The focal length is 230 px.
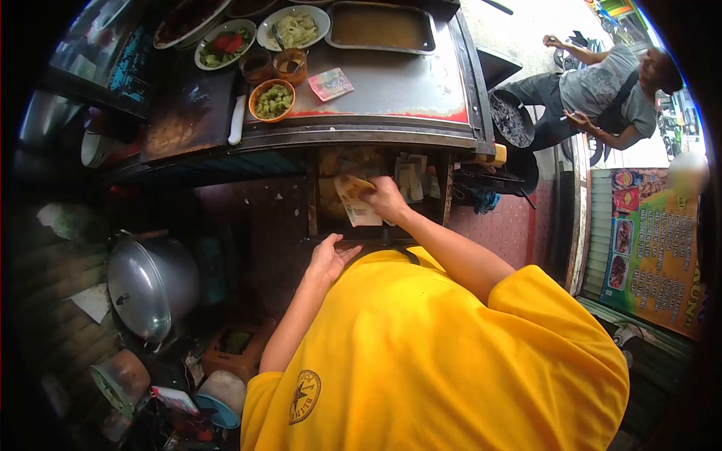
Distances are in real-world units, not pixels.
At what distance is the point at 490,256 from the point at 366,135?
316 mm

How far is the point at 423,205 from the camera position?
2.092ft

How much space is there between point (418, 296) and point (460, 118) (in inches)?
15.96

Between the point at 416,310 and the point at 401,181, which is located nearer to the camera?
the point at 416,310

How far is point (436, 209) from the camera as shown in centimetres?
61.2

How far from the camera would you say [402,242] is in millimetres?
574

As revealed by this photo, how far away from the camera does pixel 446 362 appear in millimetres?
179

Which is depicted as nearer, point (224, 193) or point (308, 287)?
point (308, 287)

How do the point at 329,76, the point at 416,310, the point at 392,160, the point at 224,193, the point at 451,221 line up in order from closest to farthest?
the point at 416,310 < the point at 329,76 < the point at 392,160 < the point at 224,193 < the point at 451,221

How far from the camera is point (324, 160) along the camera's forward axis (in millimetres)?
576

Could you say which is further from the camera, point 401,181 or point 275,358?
point 401,181

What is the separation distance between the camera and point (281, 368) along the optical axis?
1.084ft

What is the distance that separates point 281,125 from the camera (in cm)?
40.8

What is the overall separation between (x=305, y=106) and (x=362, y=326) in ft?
1.351

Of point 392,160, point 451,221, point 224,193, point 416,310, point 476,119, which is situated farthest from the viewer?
point 451,221

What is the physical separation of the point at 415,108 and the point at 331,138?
19.3 cm

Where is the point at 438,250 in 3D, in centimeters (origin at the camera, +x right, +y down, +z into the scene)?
(14.0, 3.6, 40.5)

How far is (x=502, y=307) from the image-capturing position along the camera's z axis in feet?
0.798

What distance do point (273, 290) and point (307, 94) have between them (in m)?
1.075

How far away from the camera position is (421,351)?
205mm

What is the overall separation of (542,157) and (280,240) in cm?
203.7

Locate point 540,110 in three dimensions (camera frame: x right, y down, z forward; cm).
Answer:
(159.4, -107.9, 139.0)

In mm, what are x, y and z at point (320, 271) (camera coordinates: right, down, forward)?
(-86, 83, 465)
